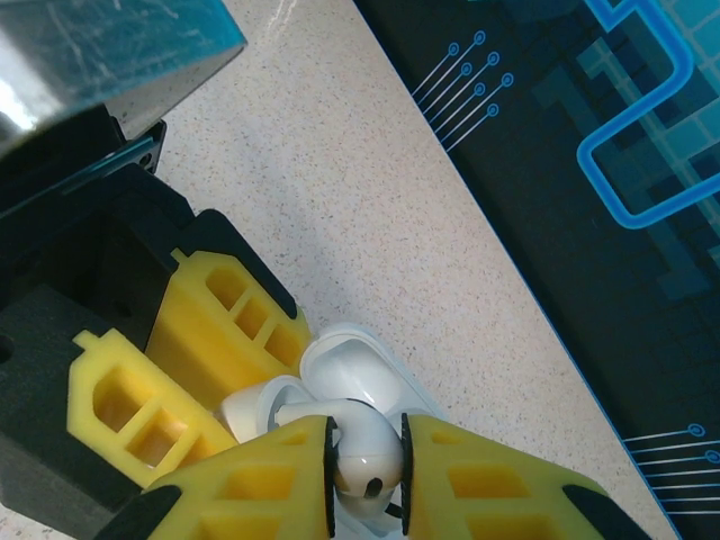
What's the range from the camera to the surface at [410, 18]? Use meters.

About 0.68 m.

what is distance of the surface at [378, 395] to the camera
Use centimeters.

Depth: 11 cm.

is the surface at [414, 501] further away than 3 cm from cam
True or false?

true

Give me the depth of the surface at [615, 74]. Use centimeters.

51 cm or so.

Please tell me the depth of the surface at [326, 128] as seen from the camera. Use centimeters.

Its depth is about 55 cm.

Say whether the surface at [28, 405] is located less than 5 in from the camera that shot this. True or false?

true

